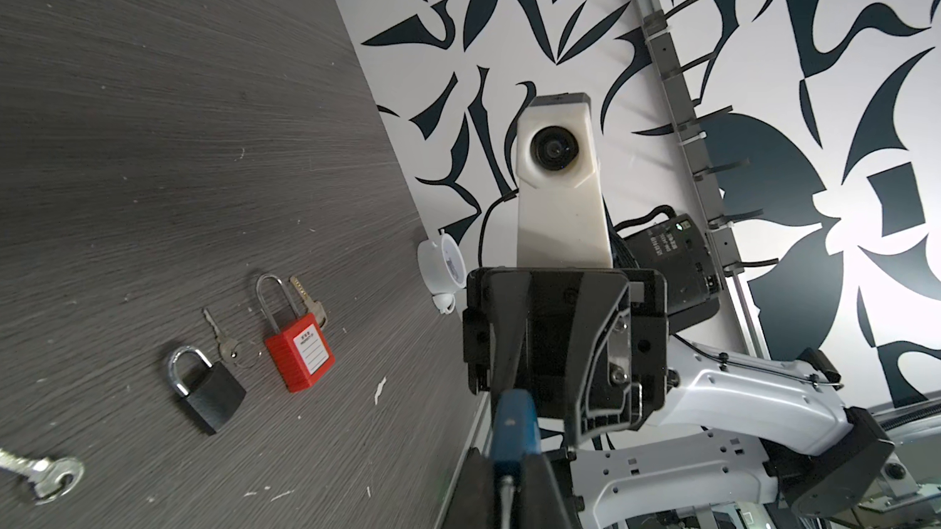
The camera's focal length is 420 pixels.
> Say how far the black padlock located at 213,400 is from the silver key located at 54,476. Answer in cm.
7.4 cm
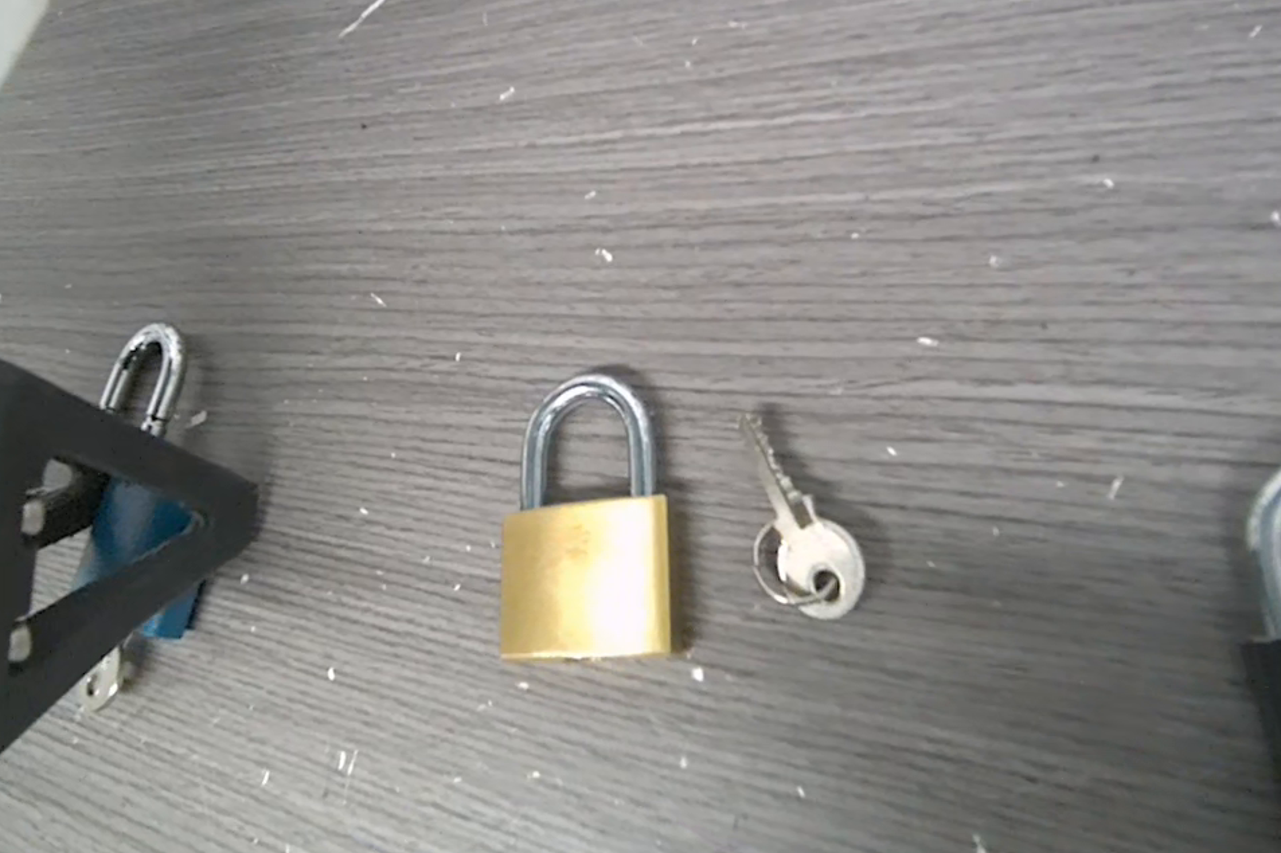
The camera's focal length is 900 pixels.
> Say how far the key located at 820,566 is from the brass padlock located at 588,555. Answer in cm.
4.2 cm
